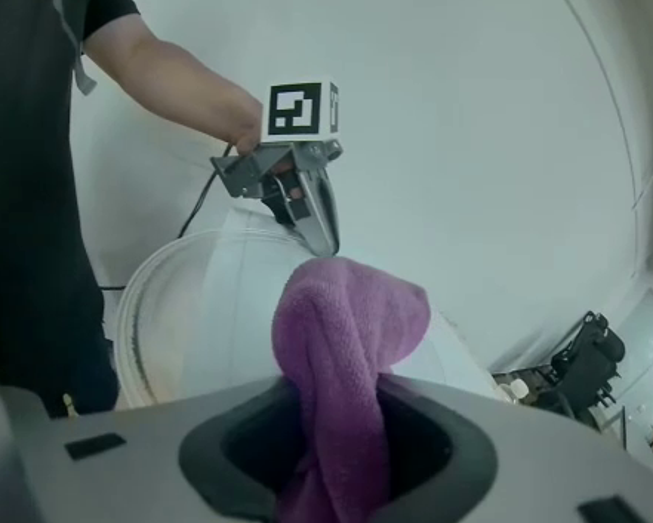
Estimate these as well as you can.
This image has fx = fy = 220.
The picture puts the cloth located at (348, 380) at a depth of 0.077 meters.
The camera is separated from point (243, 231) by 0.293 meters.
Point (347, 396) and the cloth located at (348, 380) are 0.007 meters apart.
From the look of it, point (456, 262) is 0.813 meters from the camera.
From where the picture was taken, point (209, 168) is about 0.521 meters away.
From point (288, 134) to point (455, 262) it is 0.815 meters.
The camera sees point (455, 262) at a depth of 0.811 meters.
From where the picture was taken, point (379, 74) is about 0.432 meters away.
